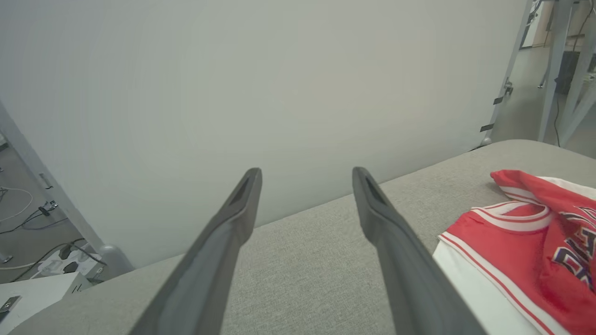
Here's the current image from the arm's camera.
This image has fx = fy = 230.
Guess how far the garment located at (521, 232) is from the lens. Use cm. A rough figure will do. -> 29 centimetres.
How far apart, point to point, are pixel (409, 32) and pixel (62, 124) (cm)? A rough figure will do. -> 72 centimetres.
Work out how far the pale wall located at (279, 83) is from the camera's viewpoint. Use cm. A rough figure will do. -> 47 centimetres.
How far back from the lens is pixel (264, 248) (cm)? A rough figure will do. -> 33 centimetres.
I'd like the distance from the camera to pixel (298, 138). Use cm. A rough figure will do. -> 54 centimetres.
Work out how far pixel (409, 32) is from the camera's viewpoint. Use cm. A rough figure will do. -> 51 centimetres.
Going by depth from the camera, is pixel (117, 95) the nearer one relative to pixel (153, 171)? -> Yes.
